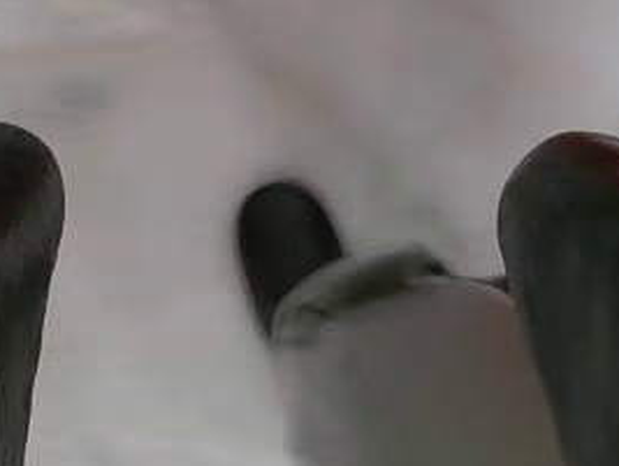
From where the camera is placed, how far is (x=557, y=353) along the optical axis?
0.092 m

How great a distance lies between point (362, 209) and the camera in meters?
0.656

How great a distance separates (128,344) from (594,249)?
1.961ft

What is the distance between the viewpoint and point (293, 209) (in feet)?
2.110

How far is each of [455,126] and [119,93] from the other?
23.4 cm

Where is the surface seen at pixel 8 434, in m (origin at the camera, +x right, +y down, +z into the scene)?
(-0.025, 0.017, 0.078)

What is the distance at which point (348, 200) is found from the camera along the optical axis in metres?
0.655

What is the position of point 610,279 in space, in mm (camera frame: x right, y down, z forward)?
(25, 4, 82)

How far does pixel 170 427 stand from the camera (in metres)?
0.664

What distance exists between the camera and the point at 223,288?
658 millimetres

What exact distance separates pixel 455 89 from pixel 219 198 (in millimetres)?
179

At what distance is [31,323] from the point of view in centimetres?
9.0

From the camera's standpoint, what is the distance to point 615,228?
0.279ft

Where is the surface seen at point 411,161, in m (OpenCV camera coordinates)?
(0.069, -0.050, 0.654)

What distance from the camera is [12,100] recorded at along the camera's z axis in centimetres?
64.1
